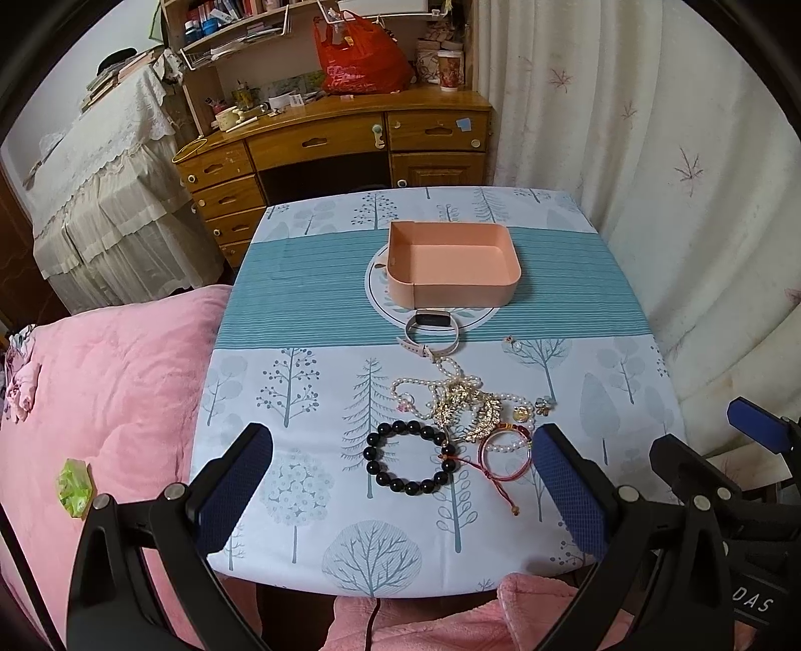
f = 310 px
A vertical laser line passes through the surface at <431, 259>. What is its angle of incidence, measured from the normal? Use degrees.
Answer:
0
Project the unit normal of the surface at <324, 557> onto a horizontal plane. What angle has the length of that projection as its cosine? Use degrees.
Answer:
90
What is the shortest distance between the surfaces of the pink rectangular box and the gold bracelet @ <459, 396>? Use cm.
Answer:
10.0
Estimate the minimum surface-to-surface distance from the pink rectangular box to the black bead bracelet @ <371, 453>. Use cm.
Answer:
15.0
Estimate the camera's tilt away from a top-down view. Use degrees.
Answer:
35
